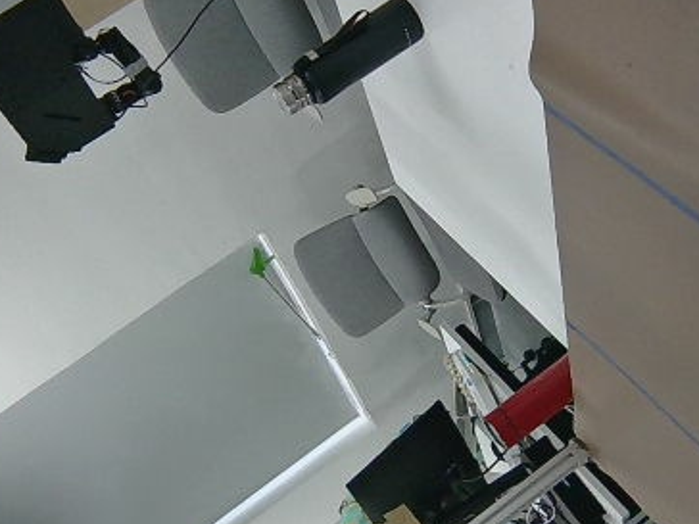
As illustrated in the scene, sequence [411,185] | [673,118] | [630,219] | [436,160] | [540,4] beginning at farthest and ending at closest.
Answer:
[411,185] > [436,160] > [630,219] > [540,4] > [673,118]

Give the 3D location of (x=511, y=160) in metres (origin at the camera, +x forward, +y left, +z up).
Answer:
(1.273, -0.233, 0.146)

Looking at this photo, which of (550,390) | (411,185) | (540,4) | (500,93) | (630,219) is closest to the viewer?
(540,4)

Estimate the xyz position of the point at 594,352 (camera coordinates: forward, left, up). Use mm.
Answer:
(1141, -318, -117)

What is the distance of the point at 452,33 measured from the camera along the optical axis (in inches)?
47.10

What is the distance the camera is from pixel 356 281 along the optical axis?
3.202 m

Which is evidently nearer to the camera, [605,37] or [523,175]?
[605,37]

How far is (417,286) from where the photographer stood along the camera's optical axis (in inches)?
125.59

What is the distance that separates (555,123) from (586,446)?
76.2 centimetres

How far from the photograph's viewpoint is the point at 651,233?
0.817m

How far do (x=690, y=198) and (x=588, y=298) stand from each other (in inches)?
13.34

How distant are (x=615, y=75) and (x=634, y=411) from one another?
575 millimetres

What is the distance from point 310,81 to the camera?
1236mm

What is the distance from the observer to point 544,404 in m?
1.379

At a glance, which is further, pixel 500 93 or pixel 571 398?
pixel 571 398

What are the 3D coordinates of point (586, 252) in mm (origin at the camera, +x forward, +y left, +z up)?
(975, -262, 11)

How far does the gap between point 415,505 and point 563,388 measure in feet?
3.265

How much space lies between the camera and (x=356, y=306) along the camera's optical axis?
3.218m

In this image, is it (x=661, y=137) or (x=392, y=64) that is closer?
(x=661, y=137)

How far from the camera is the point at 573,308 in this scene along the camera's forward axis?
43.85 inches

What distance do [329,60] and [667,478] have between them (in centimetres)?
73.6

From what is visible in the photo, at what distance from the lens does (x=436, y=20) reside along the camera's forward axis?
121.4 centimetres

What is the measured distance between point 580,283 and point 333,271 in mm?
2153
